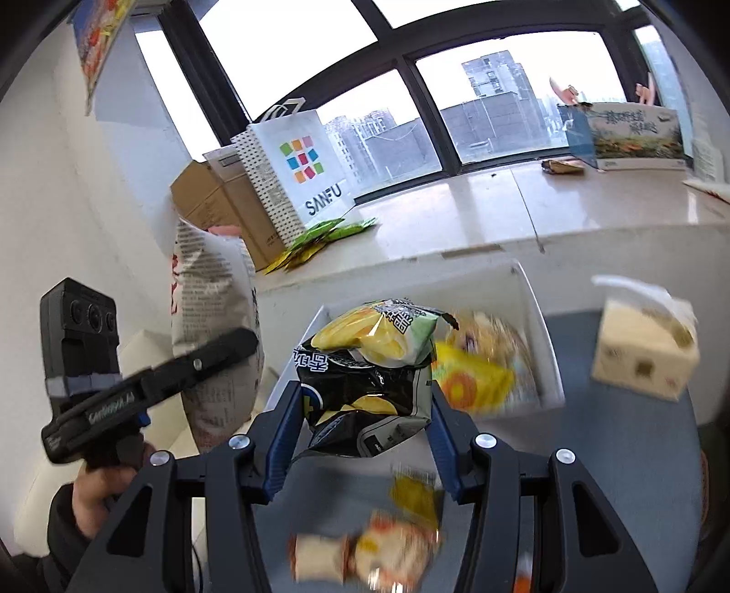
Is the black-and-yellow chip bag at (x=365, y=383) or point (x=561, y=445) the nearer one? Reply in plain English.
The black-and-yellow chip bag at (x=365, y=383), by the look of it.
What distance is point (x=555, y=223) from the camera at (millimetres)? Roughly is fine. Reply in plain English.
It's roughly 308 mm from the lens.
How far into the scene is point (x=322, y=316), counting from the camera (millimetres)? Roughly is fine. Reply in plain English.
It's 417 mm away.
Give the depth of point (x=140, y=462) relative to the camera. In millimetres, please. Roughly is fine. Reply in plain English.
Roughly 119 mm from the viewpoint.
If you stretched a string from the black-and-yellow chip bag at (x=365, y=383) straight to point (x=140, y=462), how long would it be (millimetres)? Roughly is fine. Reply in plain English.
Around 158 mm.
